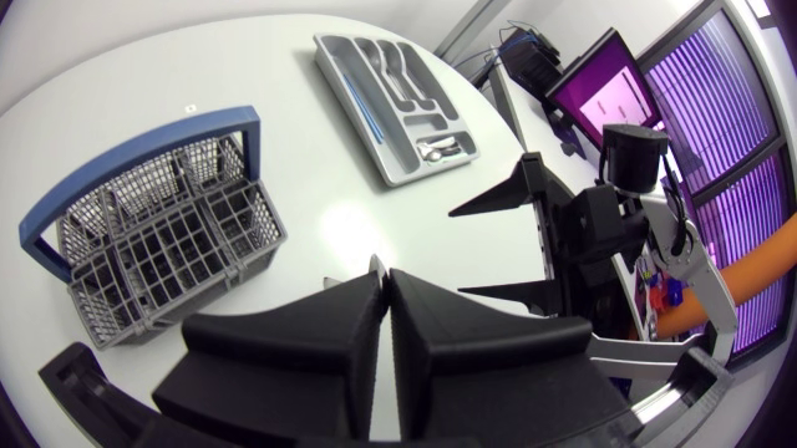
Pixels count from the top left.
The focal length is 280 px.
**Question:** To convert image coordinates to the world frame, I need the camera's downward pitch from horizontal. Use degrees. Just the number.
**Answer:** 52

